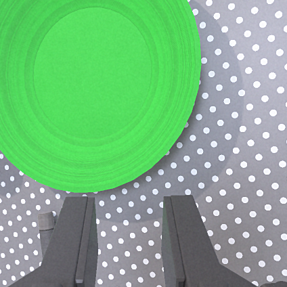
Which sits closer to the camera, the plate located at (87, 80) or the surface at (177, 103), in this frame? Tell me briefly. The surface at (177, 103) is the nearer one.
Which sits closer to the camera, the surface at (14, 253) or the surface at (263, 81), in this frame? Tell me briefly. The surface at (263, 81) is the nearer one.
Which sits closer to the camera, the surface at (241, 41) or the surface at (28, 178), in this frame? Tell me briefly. The surface at (241, 41) is the nearer one.
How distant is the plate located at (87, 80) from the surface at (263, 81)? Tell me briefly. The distance is about 112 mm.
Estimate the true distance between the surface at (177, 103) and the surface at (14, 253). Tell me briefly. Close to 171 mm.
